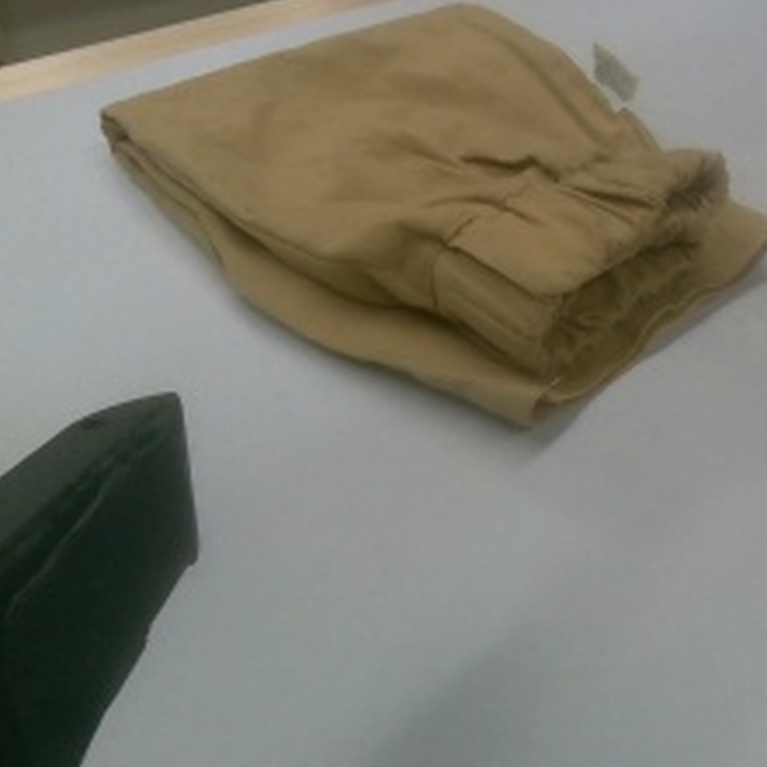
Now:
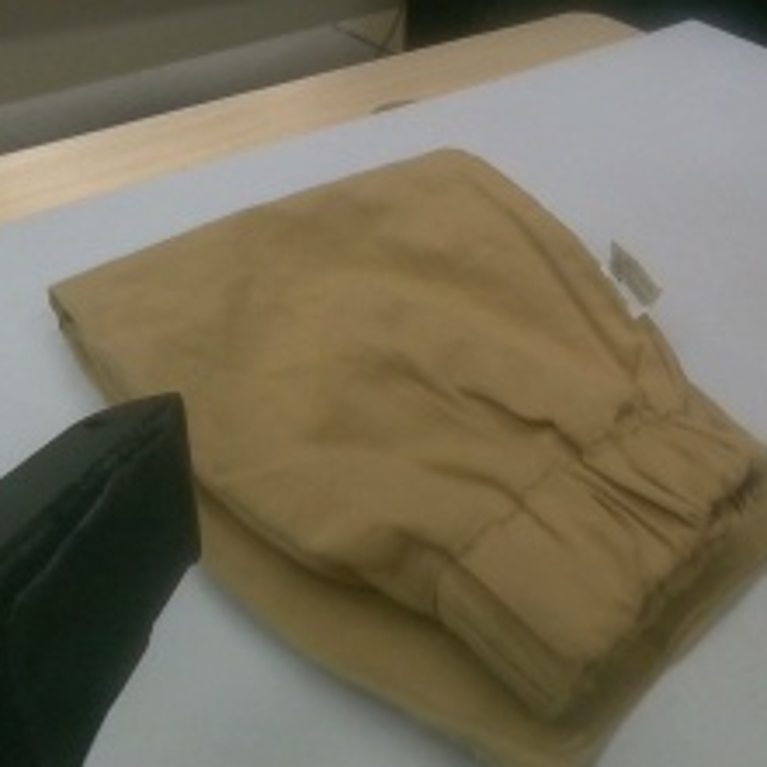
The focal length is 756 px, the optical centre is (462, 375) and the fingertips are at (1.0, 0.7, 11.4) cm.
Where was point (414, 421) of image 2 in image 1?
[417, 182]
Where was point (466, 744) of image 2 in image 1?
[458, 387]
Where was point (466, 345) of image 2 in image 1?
[464, 127]
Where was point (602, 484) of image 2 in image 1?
[574, 192]
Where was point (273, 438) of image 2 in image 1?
[295, 202]
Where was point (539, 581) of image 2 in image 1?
[517, 247]
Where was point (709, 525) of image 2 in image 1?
[666, 213]
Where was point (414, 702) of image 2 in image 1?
[417, 367]
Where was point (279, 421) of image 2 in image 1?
[300, 191]
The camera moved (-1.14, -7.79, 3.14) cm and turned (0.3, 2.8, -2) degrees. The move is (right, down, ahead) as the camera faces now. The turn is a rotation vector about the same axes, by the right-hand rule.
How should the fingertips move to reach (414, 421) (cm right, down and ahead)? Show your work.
In image 1: (417, 182)
Lens distortion: small
Without the rotation = (417, 182) rotated by (-0.3, -2.8, 2) degrees = (387, 183)
Disparity in y = 183 − 421 = -238 px
Pixels from centre = 183 − 375 = -192 px
Depth = (focal length × move down − pixels from centre × move ahead) ÷ disparity = (756 × (-7.79) − (-192) × 3.14) ÷ (-238) = (-5889.24 − (-602.88)) ÷ (-238) = -5286.36 ÷ (-238) = 22.2 cm
Right of the camera = (x − centre x) × depth ÷ focal length = (414 − 462) × 22.2 ÷ 756 = -1.4 cm
Down from the camera = (y − centre y) × depth ÷ focal length = (421 − 375) × 22.2 ÷ 756 = 1.4 cm
Offset = (right, down, depth) − fingertips = (-1.4, 1.4, 22.2) − (1.0, 0.7, 11.4) = (-2.4, 0.7, 10.8) cm
Would closing now pinch that exact spot? no
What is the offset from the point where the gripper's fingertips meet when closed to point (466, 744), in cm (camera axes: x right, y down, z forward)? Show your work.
In image 1: (458, 387)
Lens distortion: small
Without the rotation = (458, 387) rotated by (-0.3, -2.8, 2) degrees = (421, 390)
Disparity in y = 390 − 744 = -354 px
Pixels from centre = 390 − 375 = 15 px
Depth = (focal length × move down − pixels from centre × move ahead) ÷ disparity = (756 × (-7.79) − 15 × 3.14) ÷ (-354) = (-5889.24 − 47.1) ÷ (-354) = -5936.34 ÷ (-354) = 16.8 cm
Right of the camera = (x − centre x) × depth ÷ focal length = (466 − 462) × 16.8 ÷ 756 = 0.1 cm
Down from the camera = (y − centre y) × depth ÷ focal length = (744 − 375) × 16.8 ÷ 756 = 8.2 cm
Offset = (right, down, depth) − fingertips = (0.1, 8.2, 16.8) − (1.0, 0.7, 11.4) = (-0.9, 7.5, 5.4) cm
Would closing now pinch that exact spot? no
